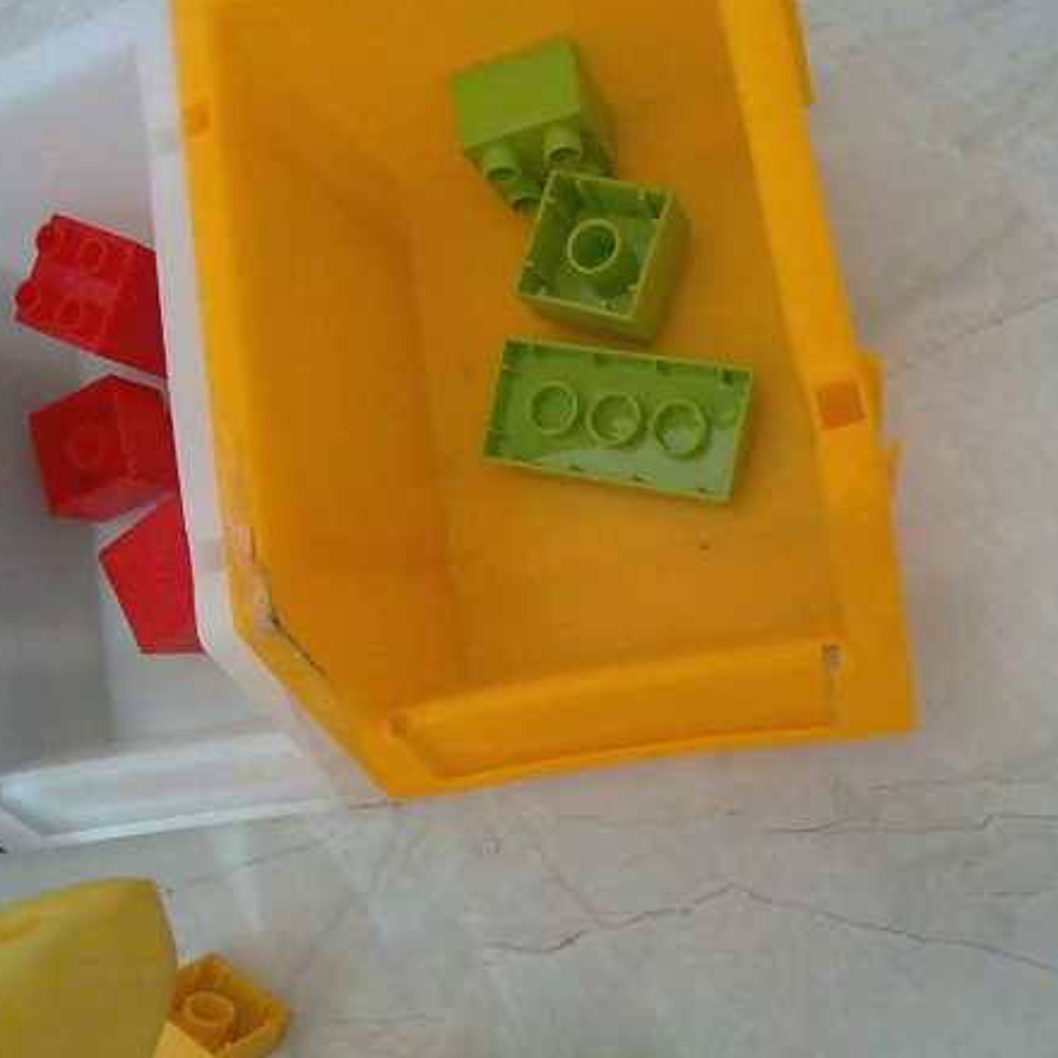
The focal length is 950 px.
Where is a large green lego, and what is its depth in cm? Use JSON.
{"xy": [535, 119], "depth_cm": 21.8}
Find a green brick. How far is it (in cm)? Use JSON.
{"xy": [652, 421], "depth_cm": 22.3}
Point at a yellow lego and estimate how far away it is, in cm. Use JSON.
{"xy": [224, 1027], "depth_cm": 24.9}
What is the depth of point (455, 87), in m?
0.224
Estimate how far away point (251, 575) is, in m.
0.178
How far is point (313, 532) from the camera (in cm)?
19.4
